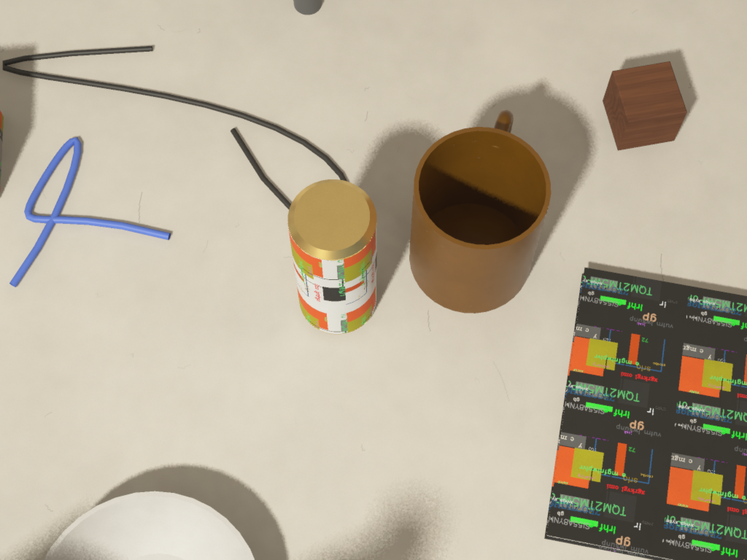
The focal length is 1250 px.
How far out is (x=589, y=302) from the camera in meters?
0.847

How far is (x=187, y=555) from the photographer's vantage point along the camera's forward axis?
0.788m

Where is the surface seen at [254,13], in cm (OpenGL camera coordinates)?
(-9.1, 20.3, -95.2)

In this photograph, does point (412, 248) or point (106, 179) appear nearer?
point (412, 248)

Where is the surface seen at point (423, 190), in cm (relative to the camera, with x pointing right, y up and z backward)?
(3.3, 5.9, -82.1)

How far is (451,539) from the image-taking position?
0.797 m

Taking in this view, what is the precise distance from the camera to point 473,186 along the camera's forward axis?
860 millimetres

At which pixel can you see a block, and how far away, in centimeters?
[644,106], 87.2 centimeters

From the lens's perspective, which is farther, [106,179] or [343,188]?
[106,179]

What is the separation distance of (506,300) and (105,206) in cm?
29.2

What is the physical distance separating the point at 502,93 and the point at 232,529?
1.244ft

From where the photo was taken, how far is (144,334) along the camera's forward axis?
0.851 metres

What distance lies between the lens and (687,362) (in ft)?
2.725

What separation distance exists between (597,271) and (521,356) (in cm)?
7.9

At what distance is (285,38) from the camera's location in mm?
943

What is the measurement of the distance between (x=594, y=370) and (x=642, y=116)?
183mm

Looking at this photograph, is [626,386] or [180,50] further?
[180,50]

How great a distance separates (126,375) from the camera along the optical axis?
840mm
